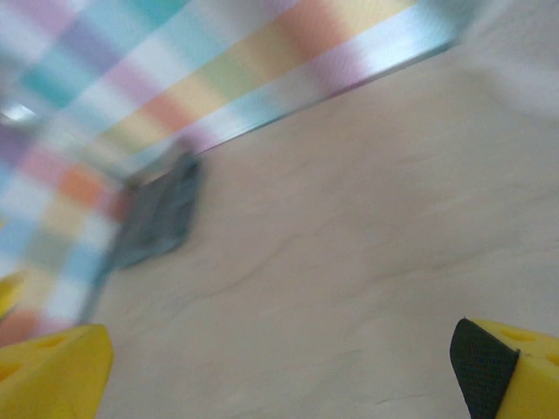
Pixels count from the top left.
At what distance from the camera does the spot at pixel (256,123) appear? Around 27.5 in.
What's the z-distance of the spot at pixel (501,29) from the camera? Its depth is about 18.4 in.
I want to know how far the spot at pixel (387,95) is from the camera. Looks like 21.0 in.
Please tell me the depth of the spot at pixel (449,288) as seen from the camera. 13.5 in or so.
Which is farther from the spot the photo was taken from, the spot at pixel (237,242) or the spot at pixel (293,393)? The more distant is the spot at pixel (237,242).
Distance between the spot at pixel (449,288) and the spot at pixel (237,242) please Best guess: 13.1 in.
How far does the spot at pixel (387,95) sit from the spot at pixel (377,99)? I'd say 0.6 in.
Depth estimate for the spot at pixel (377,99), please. Its depth is about 21.4 in.
